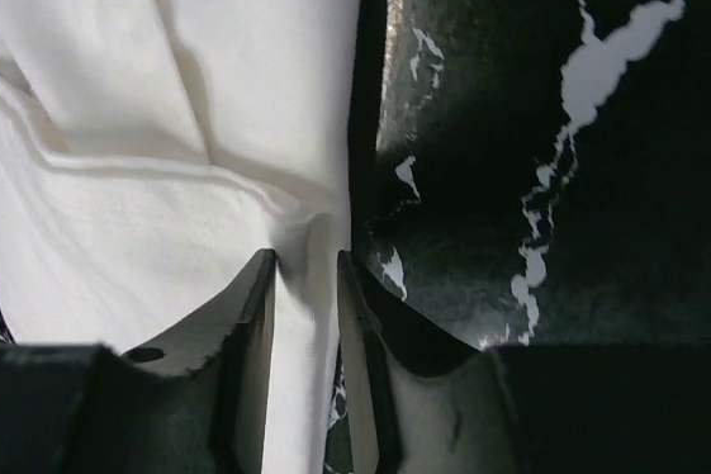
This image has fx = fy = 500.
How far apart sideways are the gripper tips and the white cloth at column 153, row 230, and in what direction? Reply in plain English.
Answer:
Laterally, the white cloth at column 153, row 230 lies away from the gripper tips by 2.0 inches to the left.
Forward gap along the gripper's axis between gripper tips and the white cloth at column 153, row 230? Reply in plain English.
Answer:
Along where the gripper points, the separation between its tips and the white cloth at column 153, row 230 is 0.7 inches.
